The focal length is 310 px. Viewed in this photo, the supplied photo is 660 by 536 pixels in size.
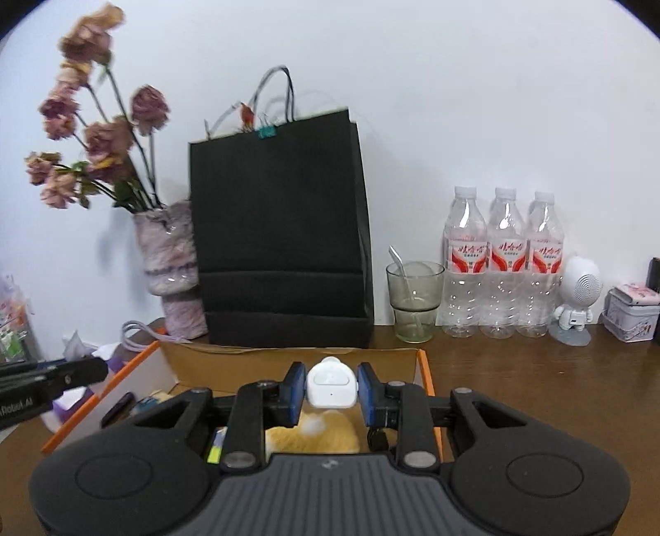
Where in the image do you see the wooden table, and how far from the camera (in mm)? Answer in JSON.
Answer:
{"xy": [536, 371], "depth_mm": 336}

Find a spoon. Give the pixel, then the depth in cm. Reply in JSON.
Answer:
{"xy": [397, 259], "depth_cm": 47.7}

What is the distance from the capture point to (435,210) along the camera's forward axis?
437 mm

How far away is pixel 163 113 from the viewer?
1.038ft

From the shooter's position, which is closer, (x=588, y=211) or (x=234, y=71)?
(x=588, y=211)

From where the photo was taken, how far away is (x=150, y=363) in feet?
1.101

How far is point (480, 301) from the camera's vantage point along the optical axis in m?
0.420

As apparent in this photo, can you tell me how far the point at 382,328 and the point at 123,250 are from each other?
63.8 centimetres

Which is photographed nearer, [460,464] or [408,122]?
[460,464]

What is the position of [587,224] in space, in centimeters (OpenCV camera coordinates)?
(42.4, -12.1, 36.7)

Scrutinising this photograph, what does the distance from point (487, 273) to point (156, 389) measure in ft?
1.569

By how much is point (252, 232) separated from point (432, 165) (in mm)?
281

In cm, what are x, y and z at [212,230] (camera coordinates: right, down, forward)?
(-17.3, -9.8, 41.3)

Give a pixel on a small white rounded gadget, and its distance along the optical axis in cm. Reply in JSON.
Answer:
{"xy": [331, 384], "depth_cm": 11.3}

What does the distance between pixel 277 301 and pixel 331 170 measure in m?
0.192

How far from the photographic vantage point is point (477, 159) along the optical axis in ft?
1.273

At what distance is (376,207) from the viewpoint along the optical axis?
18.01 inches

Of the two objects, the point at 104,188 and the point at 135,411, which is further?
the point at 104,188

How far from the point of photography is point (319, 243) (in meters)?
0.380

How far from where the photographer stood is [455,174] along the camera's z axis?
1.333ft
